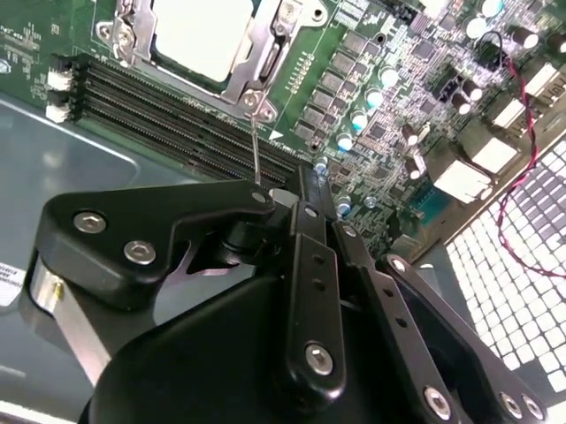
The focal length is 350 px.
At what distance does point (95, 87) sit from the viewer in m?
0.20

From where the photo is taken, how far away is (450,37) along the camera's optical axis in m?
0.17

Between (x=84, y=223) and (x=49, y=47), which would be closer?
(x=84, y=223)

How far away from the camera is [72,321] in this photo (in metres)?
0.07

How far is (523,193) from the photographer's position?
0.521 ft

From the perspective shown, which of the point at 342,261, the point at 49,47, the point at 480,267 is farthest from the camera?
the point at 49,47

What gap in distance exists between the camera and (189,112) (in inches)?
7.94

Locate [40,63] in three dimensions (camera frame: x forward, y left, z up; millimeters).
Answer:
(196, 137, 83)

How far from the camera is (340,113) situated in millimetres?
193

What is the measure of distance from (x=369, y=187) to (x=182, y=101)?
123 millimetres

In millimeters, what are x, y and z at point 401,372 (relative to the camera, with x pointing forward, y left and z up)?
(70, -24, -33)

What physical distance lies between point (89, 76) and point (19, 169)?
0.205 feet

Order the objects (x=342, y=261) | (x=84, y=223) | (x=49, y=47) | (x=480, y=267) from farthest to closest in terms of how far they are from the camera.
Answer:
(x=49, y=47), (x=480, y=267), (x=342, y=261), (x=84, y=223)

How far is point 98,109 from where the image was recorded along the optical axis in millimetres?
205

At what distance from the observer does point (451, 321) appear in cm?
10.4

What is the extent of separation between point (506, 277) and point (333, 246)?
85 millimetres

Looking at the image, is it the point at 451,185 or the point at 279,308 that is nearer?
the point at 279,308

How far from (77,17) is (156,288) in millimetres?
176

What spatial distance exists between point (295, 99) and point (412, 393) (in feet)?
0.52

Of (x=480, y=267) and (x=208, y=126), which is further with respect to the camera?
(x=208, y=126)

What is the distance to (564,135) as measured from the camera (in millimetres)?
152

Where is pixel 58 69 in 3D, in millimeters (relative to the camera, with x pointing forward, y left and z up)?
(178, 114, 72)

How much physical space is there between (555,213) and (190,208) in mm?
142
